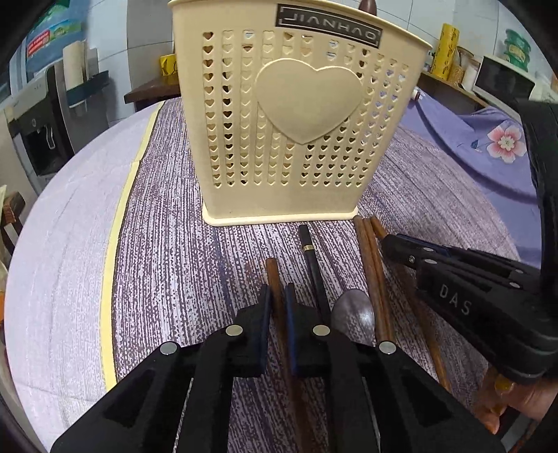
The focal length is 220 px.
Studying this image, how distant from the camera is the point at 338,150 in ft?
0.41

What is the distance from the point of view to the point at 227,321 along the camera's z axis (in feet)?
0.38

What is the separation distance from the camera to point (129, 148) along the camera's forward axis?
0.23 meters

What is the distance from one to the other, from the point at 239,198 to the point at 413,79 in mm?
140

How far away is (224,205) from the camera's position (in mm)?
149

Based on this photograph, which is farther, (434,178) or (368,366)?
(434,178)

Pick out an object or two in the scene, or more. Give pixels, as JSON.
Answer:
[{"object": "gold band", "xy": [308, 248]}]

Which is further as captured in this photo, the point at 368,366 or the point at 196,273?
the point at 196,273

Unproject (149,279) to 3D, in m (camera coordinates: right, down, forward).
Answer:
(-0.089, 0.031, 0.126)

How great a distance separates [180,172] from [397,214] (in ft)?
0.74

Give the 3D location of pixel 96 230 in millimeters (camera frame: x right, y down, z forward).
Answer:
(-167, -3, 142)

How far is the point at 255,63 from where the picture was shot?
0.243 ft

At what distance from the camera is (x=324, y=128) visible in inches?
4.25

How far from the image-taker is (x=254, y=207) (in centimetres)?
15.5

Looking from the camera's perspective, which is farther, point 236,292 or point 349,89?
point 236,292

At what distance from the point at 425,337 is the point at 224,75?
20.3cm

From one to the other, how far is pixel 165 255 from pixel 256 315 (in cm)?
9.0

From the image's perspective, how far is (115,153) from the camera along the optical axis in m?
0.22
